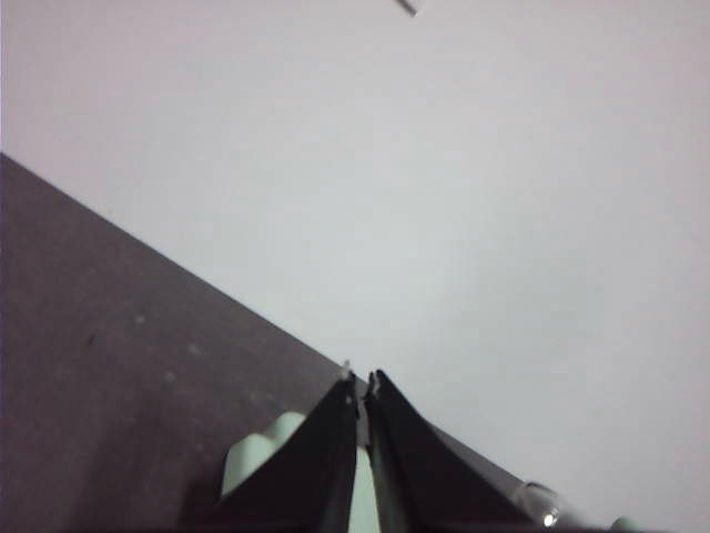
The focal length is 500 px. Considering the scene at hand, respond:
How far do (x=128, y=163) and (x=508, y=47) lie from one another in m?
0.538

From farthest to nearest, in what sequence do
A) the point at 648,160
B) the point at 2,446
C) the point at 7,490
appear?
the point at 648,160, the point at 2,446, the point at 7,490

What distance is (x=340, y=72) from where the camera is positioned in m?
0.674

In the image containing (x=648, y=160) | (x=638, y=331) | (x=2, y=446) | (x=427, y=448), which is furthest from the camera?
(x=638, y=331)

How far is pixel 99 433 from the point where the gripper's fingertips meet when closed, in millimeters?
323

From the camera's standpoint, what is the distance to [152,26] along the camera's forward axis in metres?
0.617

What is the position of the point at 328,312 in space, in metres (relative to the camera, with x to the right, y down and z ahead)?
(-0.054, 0.072, 0.791)

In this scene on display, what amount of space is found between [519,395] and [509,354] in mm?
92

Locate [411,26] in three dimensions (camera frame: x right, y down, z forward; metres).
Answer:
(0.063, -0.318, 0.669)

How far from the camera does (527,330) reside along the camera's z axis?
86.6 centimetres

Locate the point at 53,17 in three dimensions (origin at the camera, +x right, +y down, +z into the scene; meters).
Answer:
(-0.365, -0.295, 0.594)

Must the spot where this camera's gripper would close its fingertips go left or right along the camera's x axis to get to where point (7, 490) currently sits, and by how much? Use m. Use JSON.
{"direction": "left", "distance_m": 0.204}

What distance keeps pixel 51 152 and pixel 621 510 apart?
3.989ft

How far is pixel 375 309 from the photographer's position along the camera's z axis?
2.634ft

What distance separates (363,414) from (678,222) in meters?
0.609

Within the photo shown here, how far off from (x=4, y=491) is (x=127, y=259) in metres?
0.372

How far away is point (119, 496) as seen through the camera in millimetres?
334

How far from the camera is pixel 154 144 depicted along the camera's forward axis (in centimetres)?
66.1

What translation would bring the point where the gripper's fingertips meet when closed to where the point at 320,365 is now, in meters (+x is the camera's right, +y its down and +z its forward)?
(-0.067, 0.120, 0.641)

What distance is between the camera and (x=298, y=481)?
7.6 cm

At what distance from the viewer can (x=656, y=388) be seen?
3.147 ft

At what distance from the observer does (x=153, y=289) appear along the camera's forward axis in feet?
1.980

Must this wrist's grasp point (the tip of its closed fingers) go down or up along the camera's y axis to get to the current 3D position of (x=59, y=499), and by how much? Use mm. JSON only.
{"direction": "down", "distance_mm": 110}

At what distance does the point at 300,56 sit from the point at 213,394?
1.430 ft

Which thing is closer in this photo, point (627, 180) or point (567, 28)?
point (567, 28)

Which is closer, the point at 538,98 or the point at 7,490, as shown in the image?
the point at 7,490

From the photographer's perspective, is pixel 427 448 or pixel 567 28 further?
pixel 567 28
